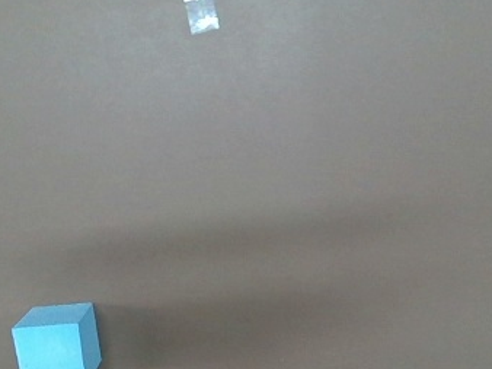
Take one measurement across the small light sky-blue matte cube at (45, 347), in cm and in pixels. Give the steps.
Physical size ≈ 7.3 cm
Endpoints: (17, 351), (98, 342)
Apparent size = √((98 - 17)² + (351 - 342)²) = 81 px
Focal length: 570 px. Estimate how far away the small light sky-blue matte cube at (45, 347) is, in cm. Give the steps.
Distance = focal length × physical size / apparent size = 570 × 7.3 / 81 = 51.4 cm
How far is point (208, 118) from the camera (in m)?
0.51
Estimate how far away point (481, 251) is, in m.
0.54
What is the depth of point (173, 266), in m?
0.54
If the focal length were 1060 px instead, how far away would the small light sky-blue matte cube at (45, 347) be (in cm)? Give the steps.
Distance = focal length × physical size / apparent size = 1060 × 7.3 / 81 = 95.5 cm
